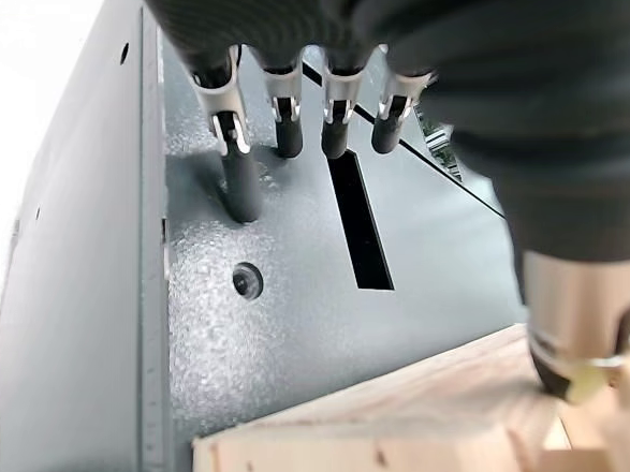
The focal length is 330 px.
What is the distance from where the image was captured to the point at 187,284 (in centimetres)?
9.5

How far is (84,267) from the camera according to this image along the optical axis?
0.471 feet

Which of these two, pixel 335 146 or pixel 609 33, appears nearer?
pixel 609 33

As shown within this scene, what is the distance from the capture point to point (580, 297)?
6.1cm

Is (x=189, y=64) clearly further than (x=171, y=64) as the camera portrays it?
No

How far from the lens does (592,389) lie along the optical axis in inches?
2.84

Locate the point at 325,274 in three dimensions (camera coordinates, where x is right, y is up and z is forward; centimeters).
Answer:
(0.5, -1.7, 14.6)

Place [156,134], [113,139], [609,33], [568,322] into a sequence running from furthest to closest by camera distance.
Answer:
[113,139] → [156,134] → [568,322] → [609,33]

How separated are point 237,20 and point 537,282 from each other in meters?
0.08

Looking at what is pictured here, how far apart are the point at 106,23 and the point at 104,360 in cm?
18.9

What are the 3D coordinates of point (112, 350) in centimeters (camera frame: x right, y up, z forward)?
(-6.5, -3.7, 10.7)

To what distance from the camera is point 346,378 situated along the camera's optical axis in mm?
128

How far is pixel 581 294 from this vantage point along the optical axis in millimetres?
60

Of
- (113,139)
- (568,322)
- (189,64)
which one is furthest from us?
(113,139)

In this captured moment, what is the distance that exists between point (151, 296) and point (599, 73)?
0.341 ft

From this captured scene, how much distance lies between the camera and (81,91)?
21.5 cm

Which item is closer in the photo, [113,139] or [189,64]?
[189,64]

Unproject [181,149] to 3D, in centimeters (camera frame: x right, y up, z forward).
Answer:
(-4.4, 2.9, 11.4)

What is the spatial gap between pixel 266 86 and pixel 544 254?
0.10 metres

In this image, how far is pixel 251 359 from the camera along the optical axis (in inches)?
3.94

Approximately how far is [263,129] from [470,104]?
0.382ft

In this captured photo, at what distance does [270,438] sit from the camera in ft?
0.20

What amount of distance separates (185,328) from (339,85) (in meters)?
0.10
